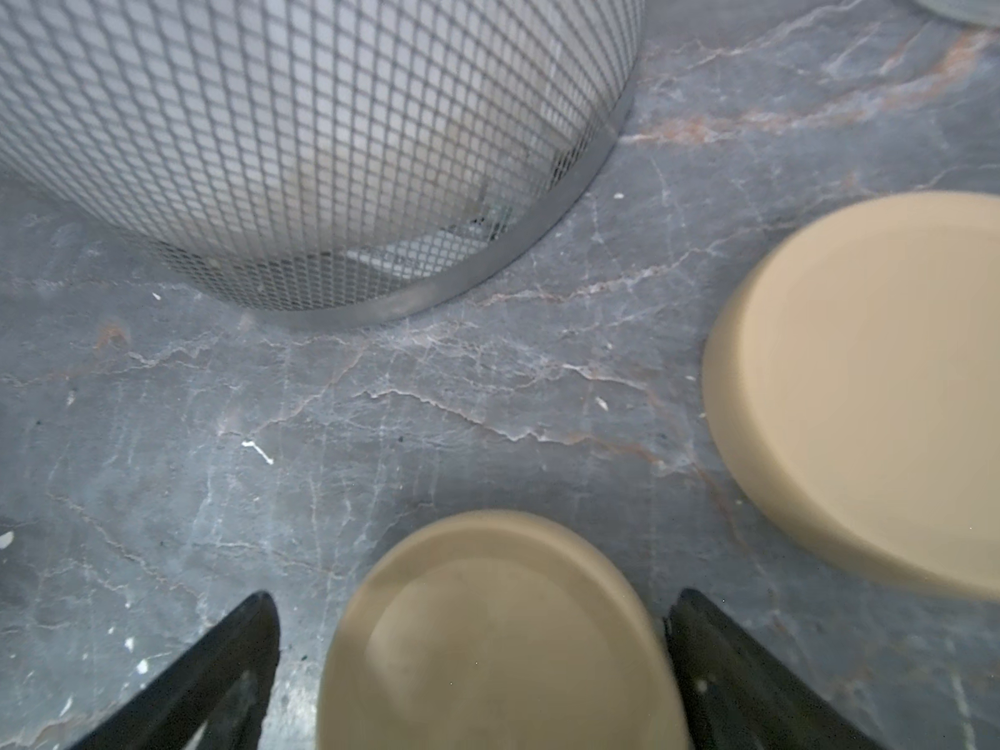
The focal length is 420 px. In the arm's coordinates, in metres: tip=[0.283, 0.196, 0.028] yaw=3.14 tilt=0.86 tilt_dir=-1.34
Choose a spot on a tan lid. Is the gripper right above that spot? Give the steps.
Tan lid: pixel (897, 347)
Spot straight below the gripper: (497, 601)
Gap right in the image ≈ 0.094 m
Gap up in the image ≈ 0.050 m
Image right, in the arm's axes = (cos(yaw), sin(yaw)) = (cos(3.14), sin(3.14)) = (-1.000, 0.002)
Image up, in the arm's axes = (-sin(yaw), cos(yaw)) = (-0.002, -1.000)
Move = gap right × image right + gap up × image up = 0.094 × (-1.000, 0.002) + 0.050 × (-0.002, -1.000) = (-0.094, -0.050) m
Target = tip + move = (0.283, 0.196) + (-0.094, -0.050) = (0.189, 0.146) m
Length of the move = √((-0.094)² + (-0.050)²) = 0.106 m
Lined up (within 0.02 m)? 0.106 ≥ 0.02, so no
